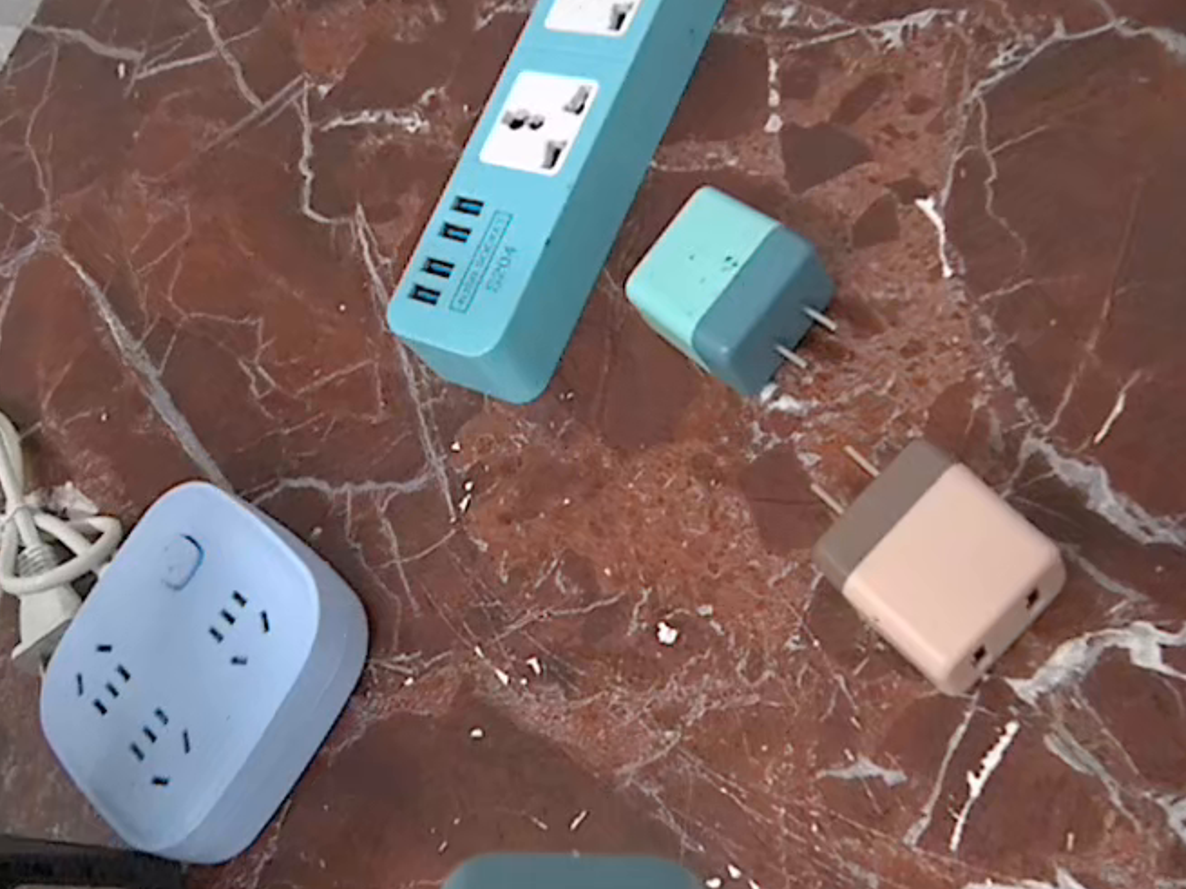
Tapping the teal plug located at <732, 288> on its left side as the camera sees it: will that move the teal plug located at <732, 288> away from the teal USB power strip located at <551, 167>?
yes
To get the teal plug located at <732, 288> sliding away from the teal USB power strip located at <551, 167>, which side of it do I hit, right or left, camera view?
left
